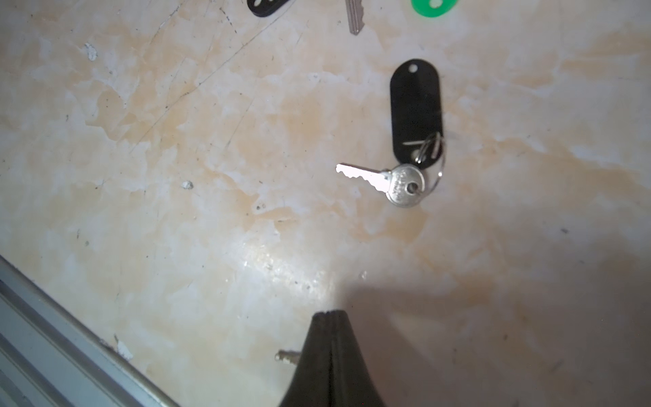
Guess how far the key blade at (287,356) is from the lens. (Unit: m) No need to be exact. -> 0.12 m
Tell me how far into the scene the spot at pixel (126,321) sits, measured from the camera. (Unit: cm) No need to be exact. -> 14 cm
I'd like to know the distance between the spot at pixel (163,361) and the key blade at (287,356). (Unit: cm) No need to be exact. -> 8 cm
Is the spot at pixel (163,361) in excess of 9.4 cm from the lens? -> yes
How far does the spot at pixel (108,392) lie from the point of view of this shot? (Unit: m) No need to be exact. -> 0.14 m
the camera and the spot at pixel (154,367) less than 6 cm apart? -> no
